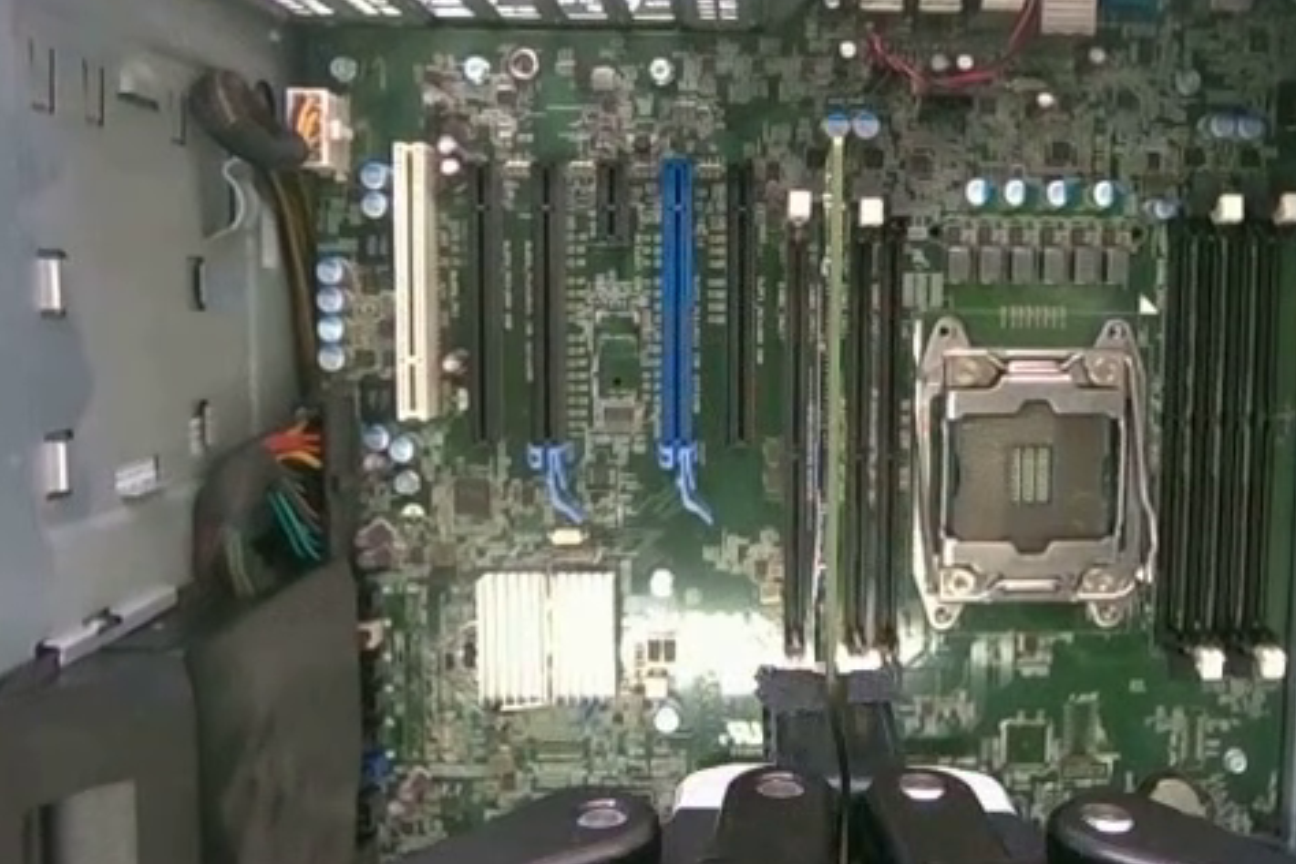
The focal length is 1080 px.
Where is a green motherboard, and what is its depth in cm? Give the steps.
Pixel: (654, 272)
Opposite edges: (363, 420), (1295, 394)
Size in the image = sqrt((1295 - 363)**2 + (420 - 394)**2) = 932 px
Physical size ~ 30.5 cm
Depth = focal length * physical size / size in the image = 1080 * 30.5 / 932 = 35.3 cm
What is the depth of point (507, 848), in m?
0.093
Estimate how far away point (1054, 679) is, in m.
0.361
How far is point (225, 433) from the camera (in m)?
0.300
